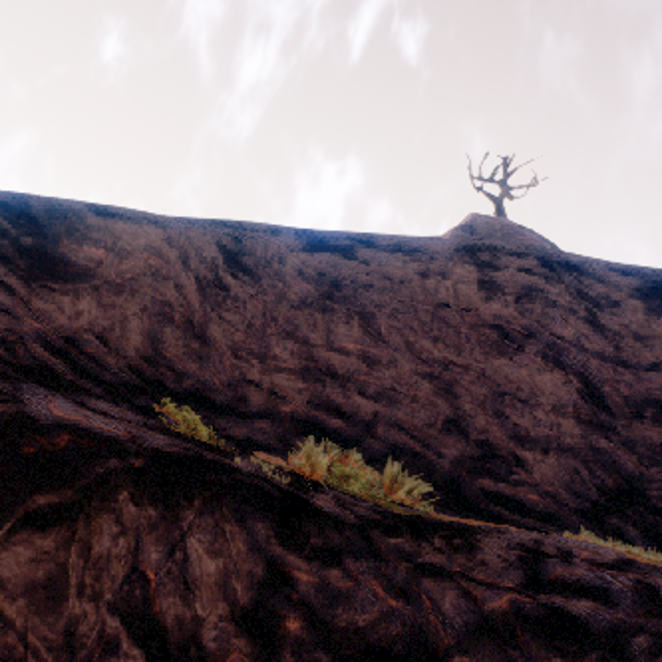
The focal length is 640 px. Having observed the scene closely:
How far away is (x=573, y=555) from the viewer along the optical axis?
5.24m

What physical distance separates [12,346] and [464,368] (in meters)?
6.39

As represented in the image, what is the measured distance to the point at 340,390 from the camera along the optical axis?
824 centimetres

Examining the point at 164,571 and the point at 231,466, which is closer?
the point at 164,571

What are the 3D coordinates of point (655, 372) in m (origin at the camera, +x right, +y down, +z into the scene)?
(4.93, 0.69, 10.96)

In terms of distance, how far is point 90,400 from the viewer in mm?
4566

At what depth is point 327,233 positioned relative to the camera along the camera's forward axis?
1201cm

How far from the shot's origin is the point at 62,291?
665 cm

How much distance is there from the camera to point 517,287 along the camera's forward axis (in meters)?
11.3

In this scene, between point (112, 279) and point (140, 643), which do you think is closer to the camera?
point (140, 643)

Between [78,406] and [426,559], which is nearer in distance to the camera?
[78,406]

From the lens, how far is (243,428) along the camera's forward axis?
6648 millimetres

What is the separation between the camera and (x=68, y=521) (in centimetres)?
312

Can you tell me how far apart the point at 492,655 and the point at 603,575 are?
155cm

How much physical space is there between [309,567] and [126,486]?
1232 mm

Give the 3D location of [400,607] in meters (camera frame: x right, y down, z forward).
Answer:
(0.40, 1.68, 3.89)

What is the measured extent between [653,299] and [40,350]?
10.8m

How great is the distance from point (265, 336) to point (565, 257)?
7.04 m

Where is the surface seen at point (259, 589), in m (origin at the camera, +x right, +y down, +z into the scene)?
(-0.41, 1.46, 3.51)

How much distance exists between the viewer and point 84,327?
252 inches

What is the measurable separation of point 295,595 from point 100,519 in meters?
1.21

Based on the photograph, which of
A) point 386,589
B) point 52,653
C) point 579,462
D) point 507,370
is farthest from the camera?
point 507,370

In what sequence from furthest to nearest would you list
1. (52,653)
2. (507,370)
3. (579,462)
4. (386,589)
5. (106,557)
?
1. (507,370)
2. (579,462)
3. (386,589)
4. (106,557)
5. (52,653)
